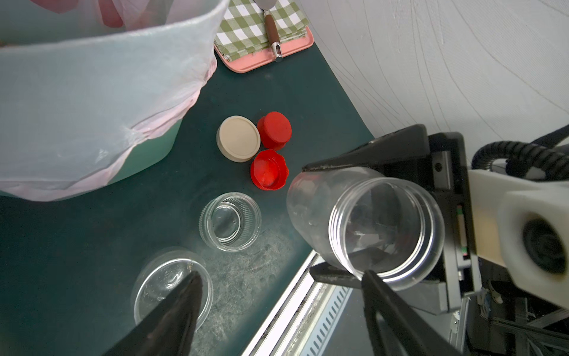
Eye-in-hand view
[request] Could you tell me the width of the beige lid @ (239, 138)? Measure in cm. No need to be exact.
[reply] About 8 cm.
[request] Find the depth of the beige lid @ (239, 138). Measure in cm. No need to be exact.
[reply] About 36 cm.
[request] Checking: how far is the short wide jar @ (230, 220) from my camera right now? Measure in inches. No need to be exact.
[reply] About 13 in.
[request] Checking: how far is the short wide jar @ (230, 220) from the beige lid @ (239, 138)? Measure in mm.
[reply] About 135 mm.
